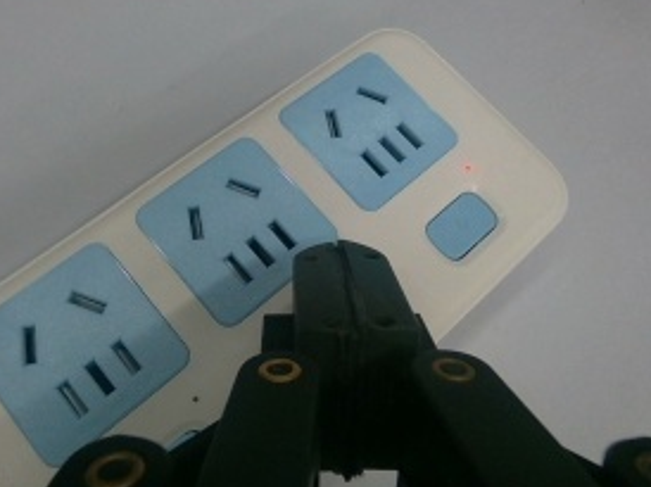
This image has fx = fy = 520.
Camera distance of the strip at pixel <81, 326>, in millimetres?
The camera is 105 mm from the strip at pixel <81, 326>.
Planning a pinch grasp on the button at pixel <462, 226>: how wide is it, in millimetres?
The button at pixel <462, 226>: about 11 mm.
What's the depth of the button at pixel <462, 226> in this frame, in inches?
About 4.8 in.
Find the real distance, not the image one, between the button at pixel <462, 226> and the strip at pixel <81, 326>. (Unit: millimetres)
About 88 mm apart.
